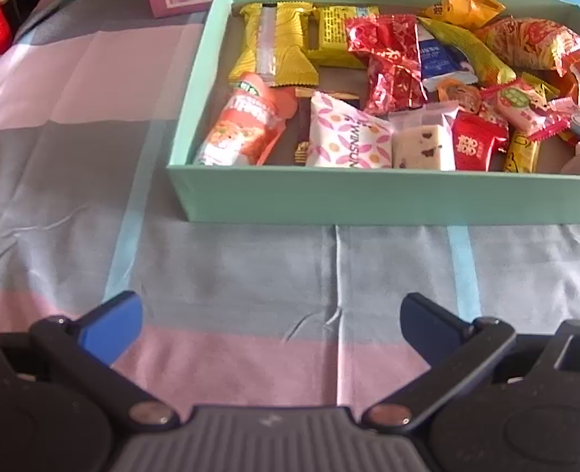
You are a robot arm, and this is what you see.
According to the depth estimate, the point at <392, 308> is 0.22 m from the camera.
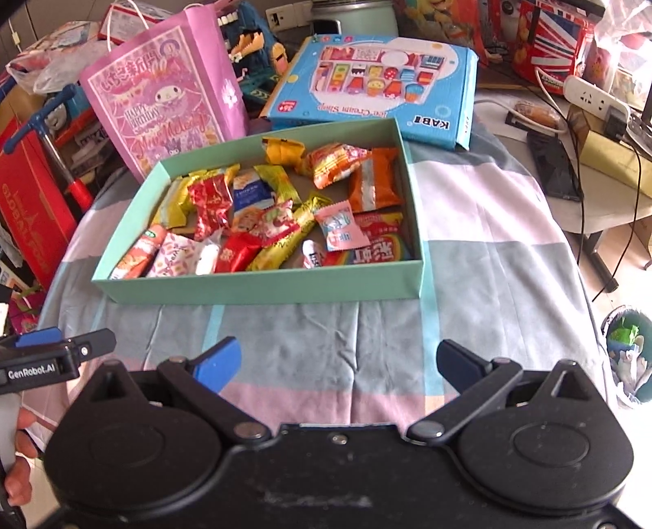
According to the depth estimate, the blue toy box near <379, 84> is 0.42 m from the camera.
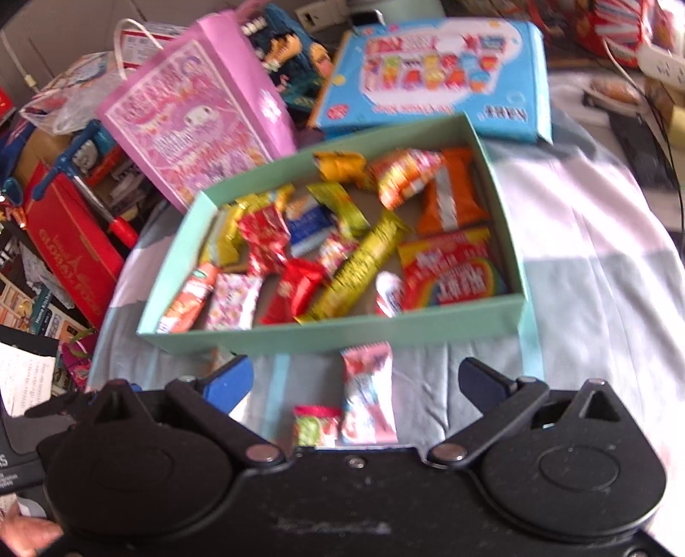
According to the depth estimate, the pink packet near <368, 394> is 0.22 m from the camera.
